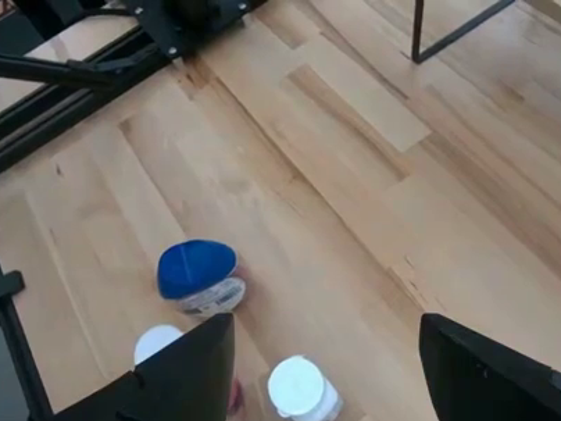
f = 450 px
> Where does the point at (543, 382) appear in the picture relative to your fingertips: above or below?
below
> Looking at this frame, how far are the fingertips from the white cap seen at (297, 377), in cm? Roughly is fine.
22 centimeters
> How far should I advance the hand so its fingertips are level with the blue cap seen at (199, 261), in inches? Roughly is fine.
9 inches
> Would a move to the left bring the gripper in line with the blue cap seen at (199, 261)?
yes
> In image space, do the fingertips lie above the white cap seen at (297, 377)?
yes
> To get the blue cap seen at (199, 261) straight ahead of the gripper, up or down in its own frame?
down
